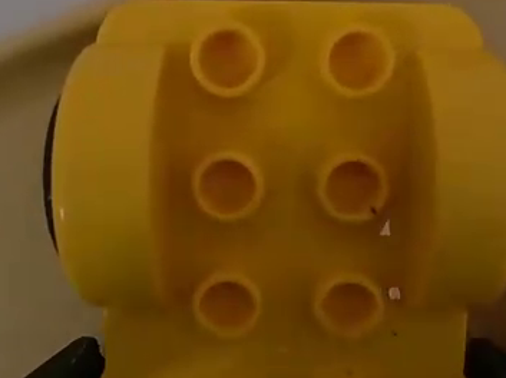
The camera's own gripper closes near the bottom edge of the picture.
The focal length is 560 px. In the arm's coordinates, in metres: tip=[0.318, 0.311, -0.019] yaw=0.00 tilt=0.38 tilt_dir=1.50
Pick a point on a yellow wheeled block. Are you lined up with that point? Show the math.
Yellow wheeled block: at (287, 191)
Where the gripper would land: (280, 370)
Gap right in the picture ≈ 0.000 m
Gap up in the picture ≈ 0.033 m
Picture right, in the arm's axes = (cos(yaw), sin(yaw)) = (cos(0.00), sin(0.00)) = (1.000, 0.000)
Picture up, in the arm's axes = (-sin(yaw), cos(yaw)) = (0.000, 1.000)
Move = gap right × picture right + gap up × picture up = 0.000 × (1.000, 0.000) + 0.033 × (0.000, 1.000) = (0.000, 0.033) m
Goal = tip + move = (0.318, 0.311) + (0.000, 0.033) = (0.318, 0.344) m
Distance to move = √(0.000² + 0.033²) = 0.033 m
Lined up (within 0.02 m)? 0.033 ≥ 0.02, so no
